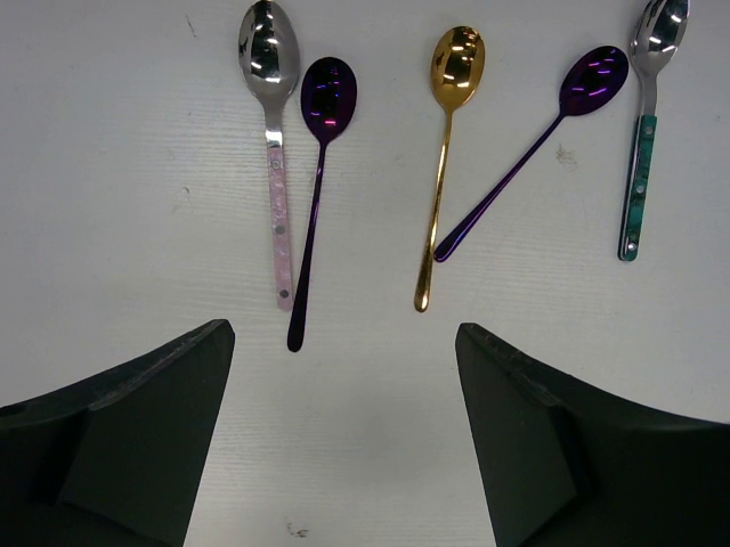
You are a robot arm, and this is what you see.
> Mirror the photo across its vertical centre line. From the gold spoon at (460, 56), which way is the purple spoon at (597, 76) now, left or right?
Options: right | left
left
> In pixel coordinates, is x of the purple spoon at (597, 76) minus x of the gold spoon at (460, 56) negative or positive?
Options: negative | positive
positive
